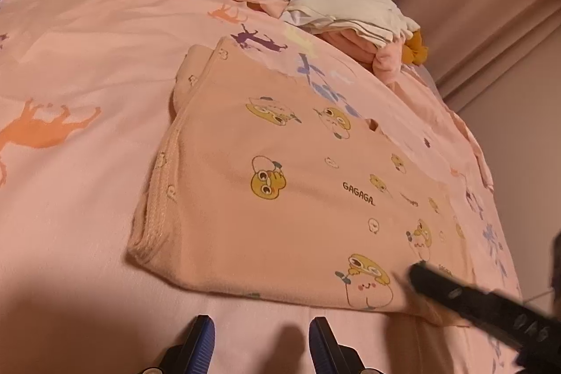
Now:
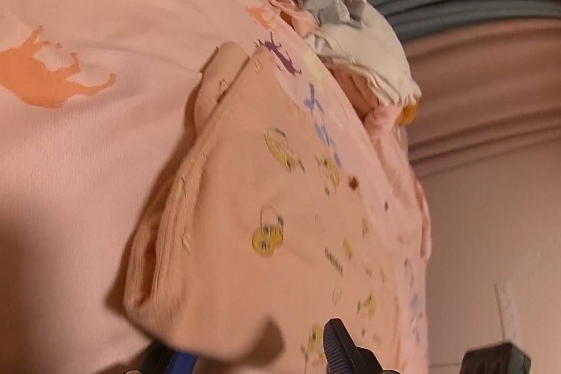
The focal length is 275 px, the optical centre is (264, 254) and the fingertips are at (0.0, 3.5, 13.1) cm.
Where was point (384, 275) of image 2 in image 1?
[436, 206]
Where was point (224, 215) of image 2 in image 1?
[210, 170]
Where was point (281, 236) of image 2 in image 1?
[283, 179]
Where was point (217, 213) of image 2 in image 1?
[202, 170]
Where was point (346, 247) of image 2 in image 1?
[375, 180]
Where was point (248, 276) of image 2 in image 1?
[251, 215]
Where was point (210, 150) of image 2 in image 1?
[182, 126]
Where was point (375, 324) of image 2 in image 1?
[437, 254]
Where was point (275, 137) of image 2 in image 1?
[260, 102]
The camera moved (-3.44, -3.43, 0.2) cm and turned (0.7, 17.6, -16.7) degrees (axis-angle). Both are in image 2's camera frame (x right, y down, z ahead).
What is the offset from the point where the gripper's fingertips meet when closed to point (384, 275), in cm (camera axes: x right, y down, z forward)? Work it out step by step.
Same point in image 1: (436, 206)
Lens distortion: too large to triangulate
Depth ≈ 33.9 cm
Right of the camera ≈ 15.9 cm
Down from the camera ≈ 2.8 cm
From the fingertips = (right, down, depth) - fingertips = (15.9, 2.8, 33.9) - (0.0, 3.5, 13.1) = (15.9, -0.7, 20.8) cm
Between the fingers? no
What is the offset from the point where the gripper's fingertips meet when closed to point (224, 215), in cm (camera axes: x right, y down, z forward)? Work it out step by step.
Same point in image 1: (210, 170)
Lens distortion: small
Without the rotation = (210, 170) rotated by (-0.7, -17.6, 16.7) degrees = (146, 139)
Parallax in x = 146 - 224 = -78 px
Pixels from centre = 146 - 264 = -118 px
Depth = (focal length × move right - pixels from centre × move ahead) / parallax = (275 × (-3.44) - (-118) × 0.2) / (-78) = (-946 - (-23.6)) / (-78) = -922.4 / (-78) = 11.8 cm
Right of the camera = (x - centre x) × depth / focal length = (224 - 264) × 11.8 / 275 = -1.7 cm
Down from the camera = (y - centre y) × depth / focal length = (215 - 254) × 11.8 / 275 = -1.7 cm
From the fingertips = (right, down, depth) - fingertips = (-1.7, -1.7, 11.8) - (0.0, 3.5, 13.1) = (-1.7, -5.2, -1.3) cm
Between the fingers? no
